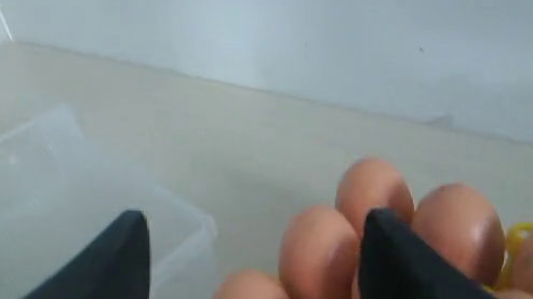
Measured only along the gripper's pointing direction, how far away from the fingertips is the egg seen at [456, 219]? -> 11.1 cm
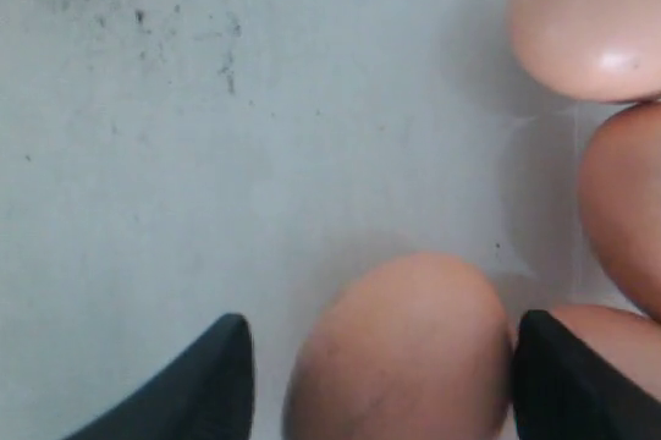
Measured only along the gripper's pointing direction, how far away from the fingertips is the egg seen at [626, 14]? -> 2.3 cm
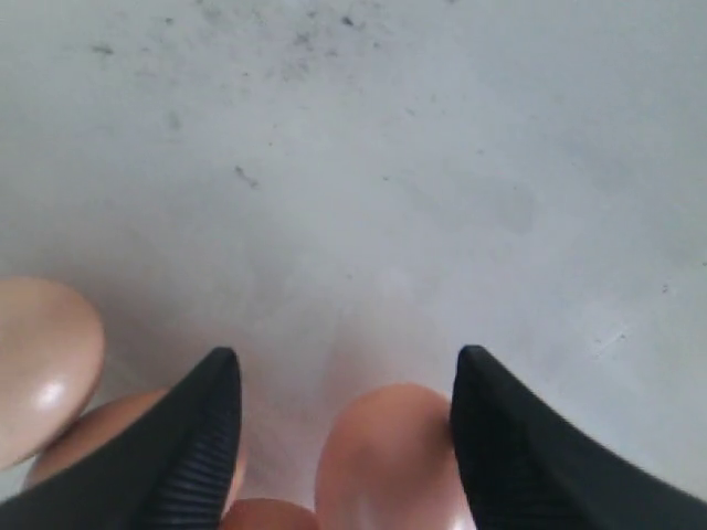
Measured only along the gripper's pointing direction, how far away from the fingertips is the egg seen at [33, 303]? -> 1.0 cm
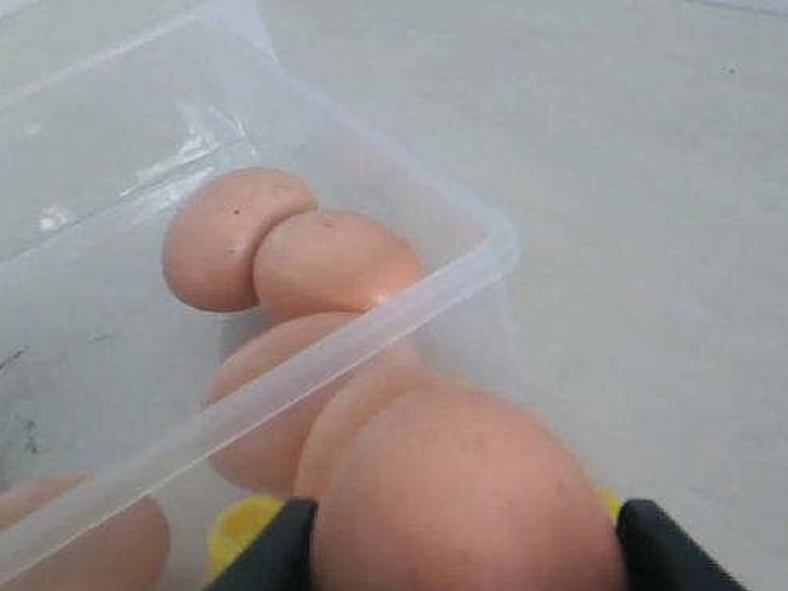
Measured only along the gripper's pointing direction, how far away from the fingertips is the egg seen at [215, 237]? -> 14.9 cm
